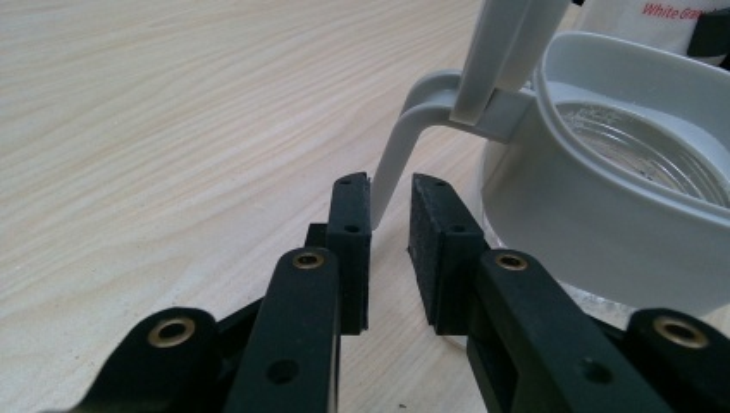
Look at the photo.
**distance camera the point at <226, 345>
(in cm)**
roughly 6.6 cm

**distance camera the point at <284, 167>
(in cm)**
roughly 20.5 cm

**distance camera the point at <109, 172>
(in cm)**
roughly 18.6 cm

